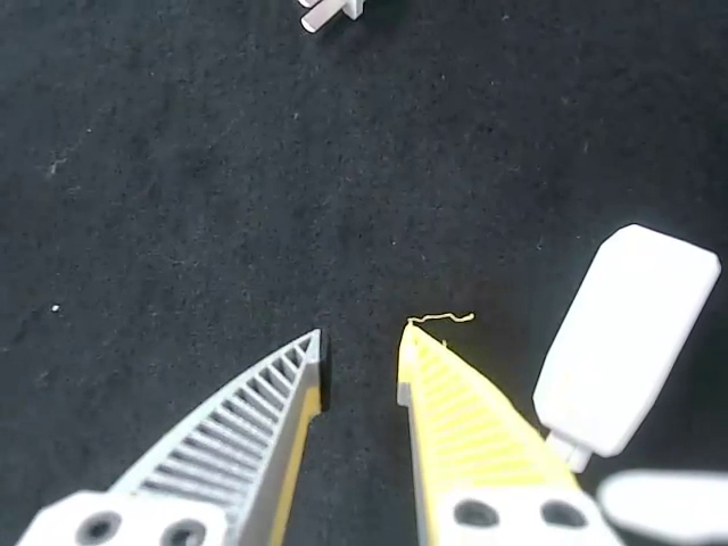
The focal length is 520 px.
Question: Estimate the distance between the camera and pixel (133, 121). (Unit: inches)
Answer: 7.1 inches.

Question: What depth does the camera see pixel (494, 190) at? (Unit: inches)
Answer: 5.9 inches.

Question: How far is pixel (669, 105) located from the white rounded block @ (623, 336)? (Unit: inches)
Answer: 2.9 inches.

Question: depth of the white rounded block @ (623, 336)
(Unit: inches)
Answer: 4.5 inches.

Question: Tell me how far into the scene pixel (669, 105) sits, measured from the camera. (Unit: inches)
Answer: 5.7 inches.

Question: whether pixel (336, 386) is farther from the viewer than pixel (150, 471)
Answer: Yes.

Question: What's the as-the-crow-flies distance from pixel (336, 386) to pixel (494, 190)? (Unit: inches)
Answer: 2.9 inches.

